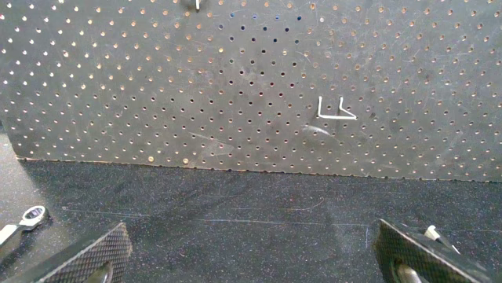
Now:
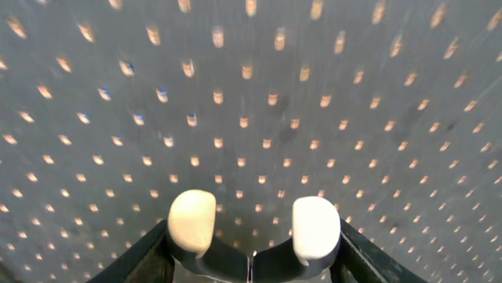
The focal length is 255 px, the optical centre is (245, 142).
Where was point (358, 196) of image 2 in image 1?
[404, 50]
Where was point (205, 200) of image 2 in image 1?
moved
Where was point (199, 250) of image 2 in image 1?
moved
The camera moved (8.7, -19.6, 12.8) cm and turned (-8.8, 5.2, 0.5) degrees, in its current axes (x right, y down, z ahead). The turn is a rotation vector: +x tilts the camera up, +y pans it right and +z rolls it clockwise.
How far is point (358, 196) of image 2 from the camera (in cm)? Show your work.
Same point in image 1: (404, 50)
Lens distortion: small
With the camera's turn undone = (404, 50) rotated by (8.8, -5.2, -0.5) degrees = (382, 8)
Disparity in y = 8 − 196 = -188 px
Pixels from centre = 8 − 142 = -134 px
Depth = (focal length × move down − pixels from centre × move ahead) ÷ disparity = (255 × (-19.6) − (-134) × 12.8) ÷ (-188) = (-4998 − (-1715.2)) ÷ (-188) = -3282.8 ÷ (-188) = 17.5 cm
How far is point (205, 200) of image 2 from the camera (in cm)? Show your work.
Same point in image 1: it moved, so can't triangulate
Estimated depth ≈ 8.2 cm
